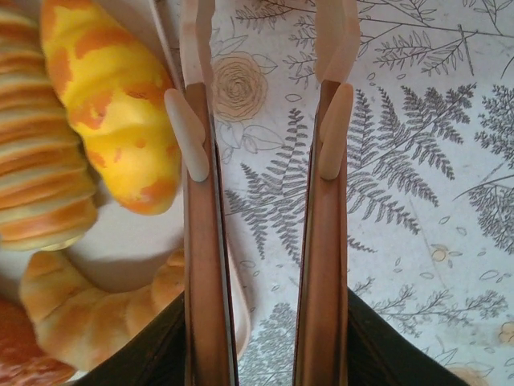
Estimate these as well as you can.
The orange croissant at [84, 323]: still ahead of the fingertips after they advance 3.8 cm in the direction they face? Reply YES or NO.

YES

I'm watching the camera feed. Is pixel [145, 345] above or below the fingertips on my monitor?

below

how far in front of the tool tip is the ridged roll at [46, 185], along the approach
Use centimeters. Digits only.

7.8

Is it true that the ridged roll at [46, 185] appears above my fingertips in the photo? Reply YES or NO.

YES

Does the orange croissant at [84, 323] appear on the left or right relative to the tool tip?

left

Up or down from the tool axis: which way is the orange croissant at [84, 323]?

down

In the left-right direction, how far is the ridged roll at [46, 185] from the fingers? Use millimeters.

left by 115

